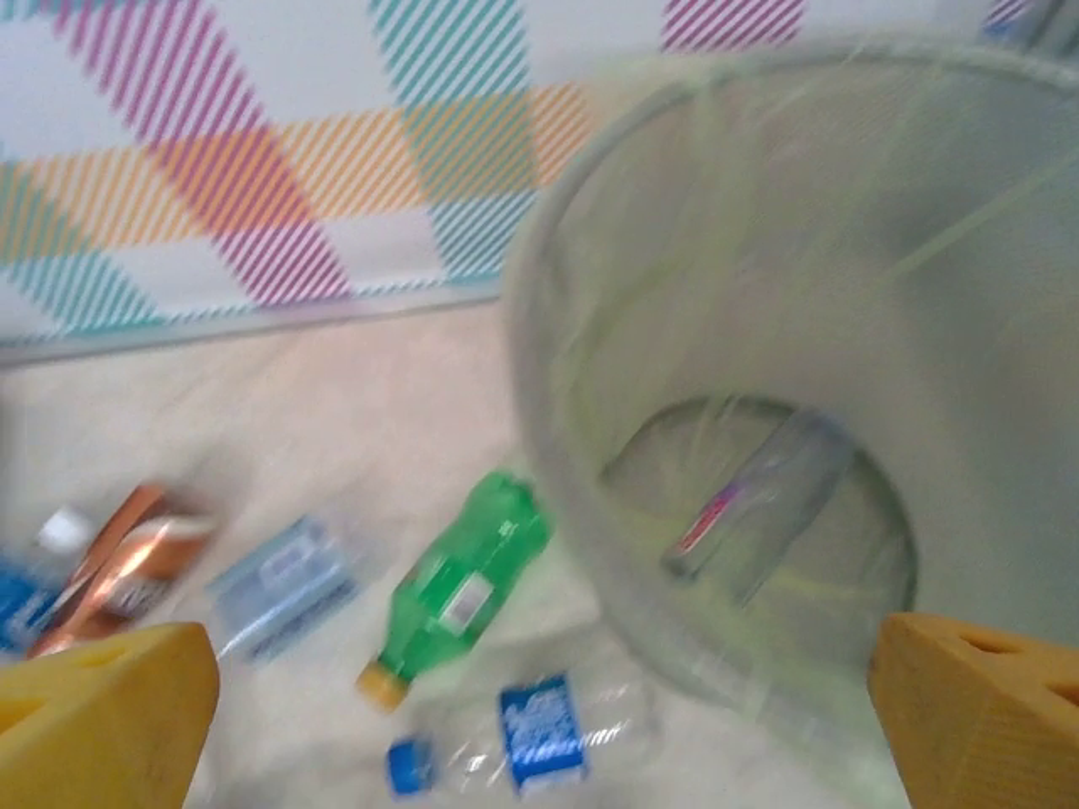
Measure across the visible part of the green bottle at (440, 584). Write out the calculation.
True size: about 5.7 cm
Endpoints: (415, 565), (488, 622)
Apparent size = sqrt((488 - 415)^2 + (622 - 565)^2) = 93 px
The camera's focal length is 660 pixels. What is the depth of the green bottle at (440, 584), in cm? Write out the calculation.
Depth = focal length * true size / apparent size = 660 * 5.7 / 93 = 40.5 cm
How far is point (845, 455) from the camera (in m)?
0.463
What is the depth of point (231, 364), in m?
0.555
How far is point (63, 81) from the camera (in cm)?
39.4
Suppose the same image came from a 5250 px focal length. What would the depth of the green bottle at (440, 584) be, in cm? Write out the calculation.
Depth = focal length * true size / apparent size = 5250 * 5.7 / 93 = 321.8 cm
